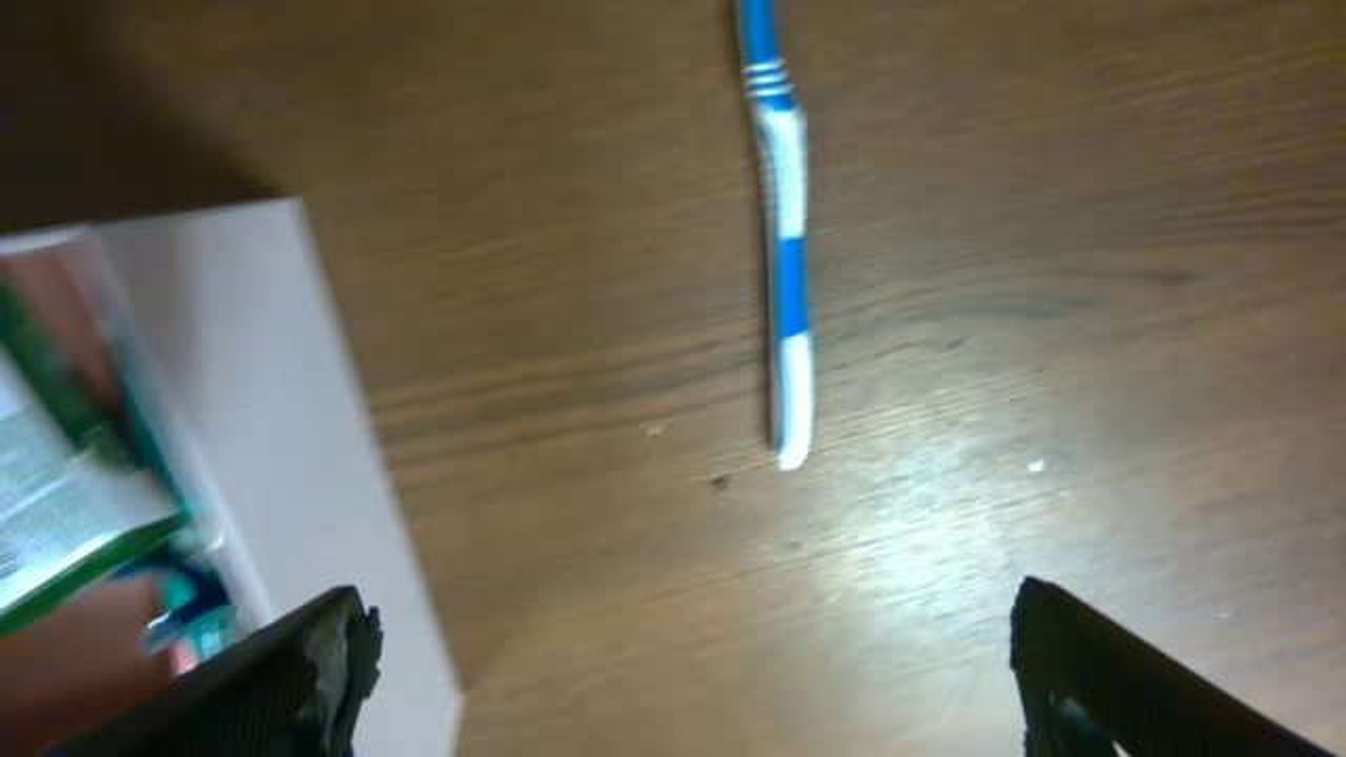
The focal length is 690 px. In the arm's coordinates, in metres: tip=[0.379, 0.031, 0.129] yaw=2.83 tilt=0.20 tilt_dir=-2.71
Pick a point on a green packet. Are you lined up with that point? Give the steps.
Green packet: at (91, 514)
Going straight down, the gripper lands at: (608, 361)
Offset right in the image: about -0.134 m
Offset up in the image: about -0.023 m
Image right, in the arm's axes = (cos(yaw), sin(yaw)) = (cos(2.83), sin(2.83)) = (-0.952, 0.307)
Image up, in the arm's axes = (-sin(yaw), cos(yaw)) = (-0.307, -0.952)
Move = offset right * image right + offset up * image up = -0.134 * (-0.952, 0.307) + (-0.023) * (-0.307, -0.952) = (0.135, -0.019) m
New position = tip + move = (0.379, 0.031) + (0.135, -0.019) = (0.514, 0.012) m
Distance to move = sqrt(0.135^2 + (-0.019)^2) = 0.136 m
Lined up (within 0.02 m)? 0.136 >= 0.02, so no
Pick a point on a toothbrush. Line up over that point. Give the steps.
Toothbrush: at (779, 114)
Going straight down, the gripper lands at: (608, 361)
Offset right in the image: about 0.053 m
Offset up in the image: about 0.077 m
Image right, in the arm's axes = (cos(yaw), sin(yaw)) = (cos(2.83), sin(2.83)) = (-0.952, 0.307)
Image up, in the arm's axes = (-sin(yaw), cos(yaw)) = (-0.307, -0.952)
Move = offset right * image right + offset up * image up = 0.053 * (-0.952, 0.307) + 0.077 * (-0.307, -0.952) = (-0.074, -0.057) m
New position = tip + move = (0.379, 0.031) + (-0.074, -0.057) = (0.305, -0.026) m
Distance to move = sqrt((-0.074)^2 + (-0.057)^2) = 0.093 m
Lined up before the move (within 0.02 m)? 0.093 >= 0.02, so no
